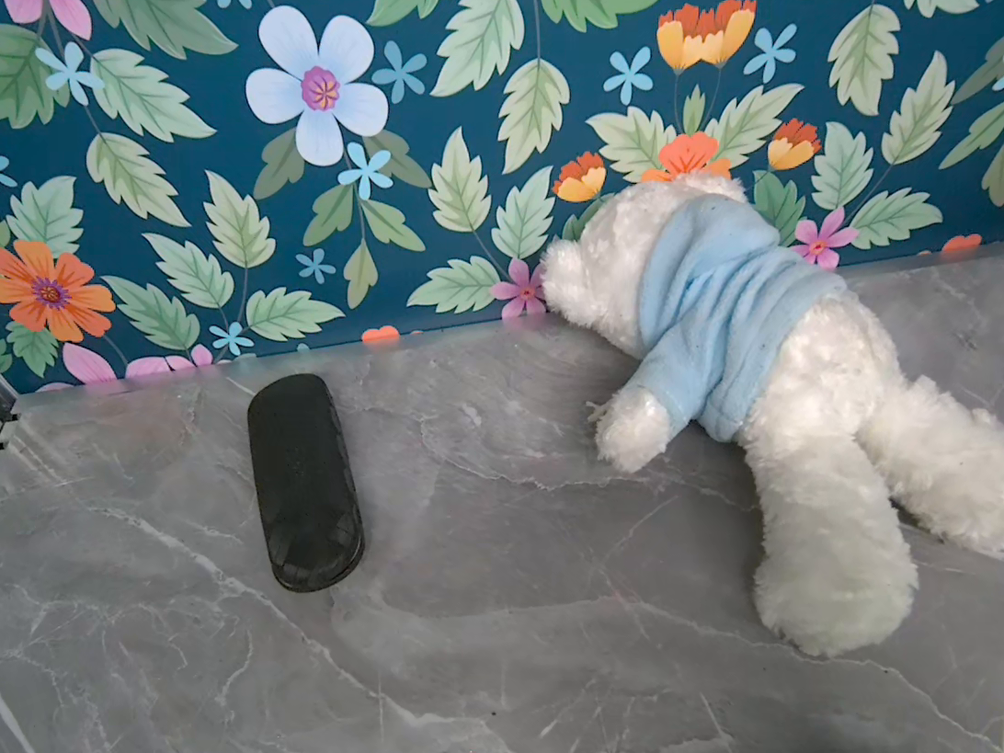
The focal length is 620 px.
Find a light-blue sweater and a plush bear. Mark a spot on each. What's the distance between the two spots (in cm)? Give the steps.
Light-blue sweater: pixel (725, 294), depth ≈ 34.9 cm
Plush bear: pixel (756, 340), depth ≈ 33.7 cm
Offset in the image plane ≈ 2.9 cm
Depth offset = 34.9 - 33.7 = 1.2 cm
Distance = √(offset in the image plane² + depth offset²) = √(2.9² + 1.2²) = 3.1 cm
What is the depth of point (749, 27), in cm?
38.6
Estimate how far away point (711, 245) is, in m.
0.354
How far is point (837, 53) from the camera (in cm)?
40.2
